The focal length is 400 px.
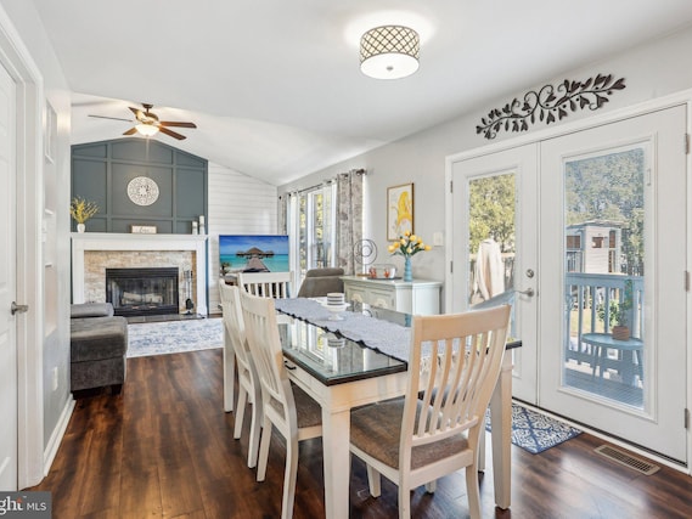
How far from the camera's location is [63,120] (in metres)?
2.77

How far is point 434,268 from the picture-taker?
3962mm

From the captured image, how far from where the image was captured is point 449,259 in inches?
146

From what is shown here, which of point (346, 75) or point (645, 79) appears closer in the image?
point (645, 79)

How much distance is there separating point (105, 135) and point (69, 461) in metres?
5.99

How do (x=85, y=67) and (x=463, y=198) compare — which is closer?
(x=85, y=67)

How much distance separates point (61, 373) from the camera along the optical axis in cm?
273

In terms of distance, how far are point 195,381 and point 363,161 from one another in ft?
10.6

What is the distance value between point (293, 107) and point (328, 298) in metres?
1.73

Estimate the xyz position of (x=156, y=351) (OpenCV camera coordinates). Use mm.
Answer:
(-2226, 1086, 4744)

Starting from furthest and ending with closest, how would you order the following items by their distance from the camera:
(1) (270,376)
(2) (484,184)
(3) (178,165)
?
(3) (178,165), (2) (484,184), (1) (270,376)

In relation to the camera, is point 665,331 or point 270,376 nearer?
point 270,376

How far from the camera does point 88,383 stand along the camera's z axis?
322 cm

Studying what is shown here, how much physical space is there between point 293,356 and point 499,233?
2.20 metres

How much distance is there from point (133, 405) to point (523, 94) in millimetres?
3809

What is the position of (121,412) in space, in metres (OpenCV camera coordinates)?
(-1.66, 1.13, 2.98)

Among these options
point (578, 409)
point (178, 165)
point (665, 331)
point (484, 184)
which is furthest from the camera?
point (178, 165)

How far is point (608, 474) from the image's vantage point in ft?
6.78

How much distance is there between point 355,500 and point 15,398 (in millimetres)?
1698

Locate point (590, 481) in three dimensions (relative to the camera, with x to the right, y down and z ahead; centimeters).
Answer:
(125, 114, 200)

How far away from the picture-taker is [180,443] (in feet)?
8.18

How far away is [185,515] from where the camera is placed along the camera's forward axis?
1.80 m

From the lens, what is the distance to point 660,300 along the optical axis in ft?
7.25
